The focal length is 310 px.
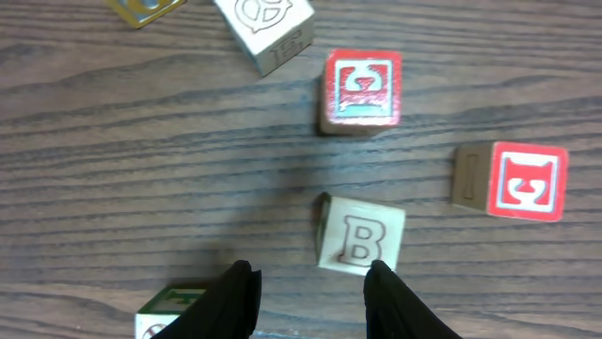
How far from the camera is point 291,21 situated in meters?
0.121

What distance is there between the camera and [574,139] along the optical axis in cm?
15.0

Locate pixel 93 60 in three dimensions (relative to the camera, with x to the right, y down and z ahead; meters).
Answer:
(-0.104, -0.055, 0.152)

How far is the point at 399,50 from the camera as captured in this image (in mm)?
151

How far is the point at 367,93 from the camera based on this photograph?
0.120m

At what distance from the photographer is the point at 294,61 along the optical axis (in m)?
0.151

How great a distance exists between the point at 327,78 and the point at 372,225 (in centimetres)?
6.0

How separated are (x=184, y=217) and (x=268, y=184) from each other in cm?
4.5

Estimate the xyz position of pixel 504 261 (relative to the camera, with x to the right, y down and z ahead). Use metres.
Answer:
(0.101, 0.045, 0.150)

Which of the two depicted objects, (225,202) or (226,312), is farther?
(225,202)

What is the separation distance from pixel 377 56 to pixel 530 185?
7.9 centimetres

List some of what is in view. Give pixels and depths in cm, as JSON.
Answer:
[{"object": "red cube", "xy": [362, 89], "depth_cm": 12.0}, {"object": "green-marked cube", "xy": [169, 311], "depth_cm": 12.5}]

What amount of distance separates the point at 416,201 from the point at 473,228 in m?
0.032

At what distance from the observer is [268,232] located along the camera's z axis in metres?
0.151

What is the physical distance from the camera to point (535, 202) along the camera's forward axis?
0.120 m

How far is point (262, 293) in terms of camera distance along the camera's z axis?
0.496 ft

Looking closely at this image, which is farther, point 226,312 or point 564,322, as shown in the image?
point 564,322
